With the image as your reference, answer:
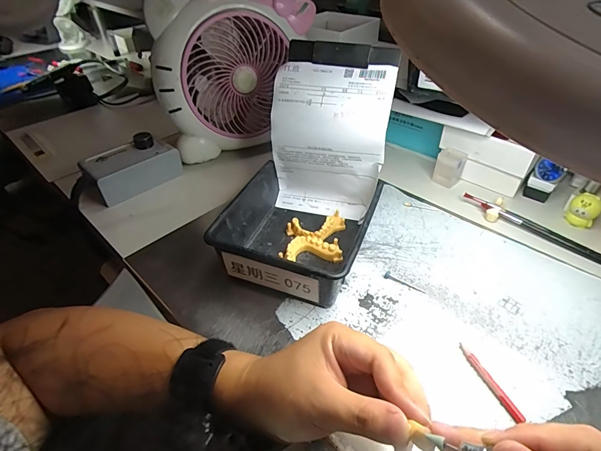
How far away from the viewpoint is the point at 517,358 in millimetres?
342

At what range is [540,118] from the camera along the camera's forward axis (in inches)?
5.75

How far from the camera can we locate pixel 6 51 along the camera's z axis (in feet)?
3.523

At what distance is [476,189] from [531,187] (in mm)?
73

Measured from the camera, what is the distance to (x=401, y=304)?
15.53 inches

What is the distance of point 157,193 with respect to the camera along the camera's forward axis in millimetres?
585

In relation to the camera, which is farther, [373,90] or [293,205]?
[293,205]

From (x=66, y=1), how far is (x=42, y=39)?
172mm

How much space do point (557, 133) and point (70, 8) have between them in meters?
1.578

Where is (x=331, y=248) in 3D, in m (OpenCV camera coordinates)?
(0.038, 0.028, 0.437)

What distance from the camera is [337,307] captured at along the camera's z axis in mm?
392

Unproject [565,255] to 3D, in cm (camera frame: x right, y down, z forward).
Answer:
(33.1, 3.8, 44.6)

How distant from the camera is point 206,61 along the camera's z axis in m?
0.555

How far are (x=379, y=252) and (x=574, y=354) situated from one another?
0.216 metres

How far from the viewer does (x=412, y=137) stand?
64.6 centimetres

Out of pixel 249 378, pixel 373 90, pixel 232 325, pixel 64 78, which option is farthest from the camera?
pixel 64 78

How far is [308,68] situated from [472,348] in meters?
0.366

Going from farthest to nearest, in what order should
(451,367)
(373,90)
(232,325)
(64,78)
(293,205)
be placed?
1. (64,78)
2. (293,205)
3. (373,90)
4. (232,325)
5. (451,367)

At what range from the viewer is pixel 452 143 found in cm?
55.7

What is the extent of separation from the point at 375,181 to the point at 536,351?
24.7 centimetres

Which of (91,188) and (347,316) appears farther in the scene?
(91,188)

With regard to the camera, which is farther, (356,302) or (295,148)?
(295,148)

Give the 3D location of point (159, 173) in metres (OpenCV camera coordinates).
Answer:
(-0.228, -0.083, 0.577)
